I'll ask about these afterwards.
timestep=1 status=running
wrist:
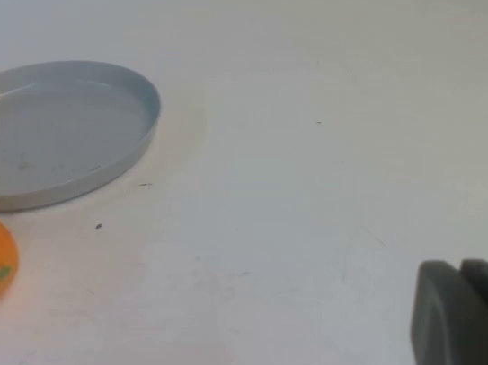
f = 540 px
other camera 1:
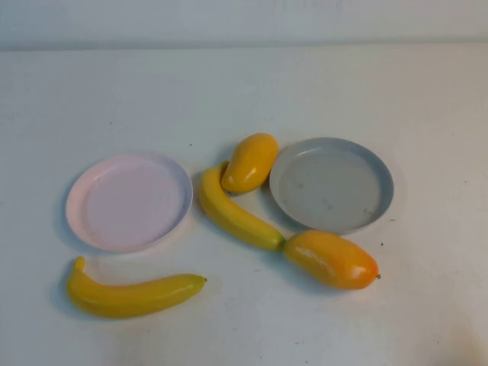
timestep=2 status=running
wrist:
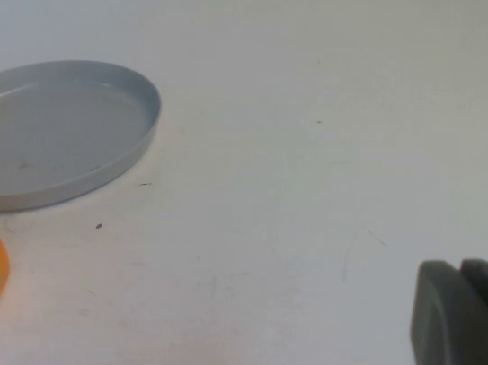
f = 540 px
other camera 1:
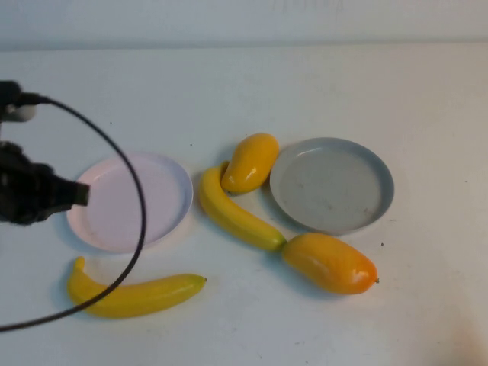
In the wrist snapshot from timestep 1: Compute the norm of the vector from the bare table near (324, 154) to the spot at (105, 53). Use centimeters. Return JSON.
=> {"result_cm": 28}
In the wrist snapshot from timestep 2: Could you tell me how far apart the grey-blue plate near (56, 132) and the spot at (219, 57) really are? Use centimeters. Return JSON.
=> {"result_cm": 19}
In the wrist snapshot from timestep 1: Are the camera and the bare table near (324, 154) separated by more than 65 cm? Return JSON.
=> {"result": false}
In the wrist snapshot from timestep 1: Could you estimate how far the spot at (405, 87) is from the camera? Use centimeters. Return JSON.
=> {"result_cm": 49}
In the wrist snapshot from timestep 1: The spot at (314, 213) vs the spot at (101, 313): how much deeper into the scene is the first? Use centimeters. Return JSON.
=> {"result_cm": 6}
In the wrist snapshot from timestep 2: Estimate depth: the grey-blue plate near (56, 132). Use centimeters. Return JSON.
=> {"result_cm": 43}
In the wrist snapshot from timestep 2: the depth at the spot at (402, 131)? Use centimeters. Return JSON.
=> {"result_cm": 43}
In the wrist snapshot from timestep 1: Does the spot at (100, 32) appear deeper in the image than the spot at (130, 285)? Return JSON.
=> {"result": true}
